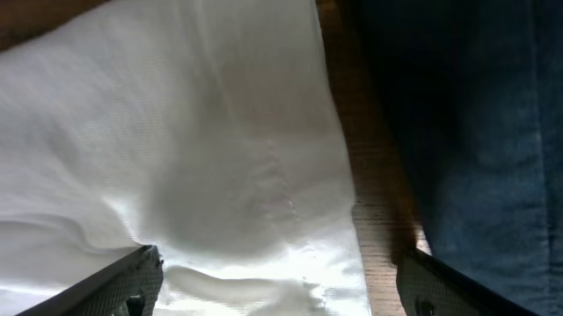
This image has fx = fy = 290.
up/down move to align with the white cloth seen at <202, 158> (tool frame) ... up: 34 mm
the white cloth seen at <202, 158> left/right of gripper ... left
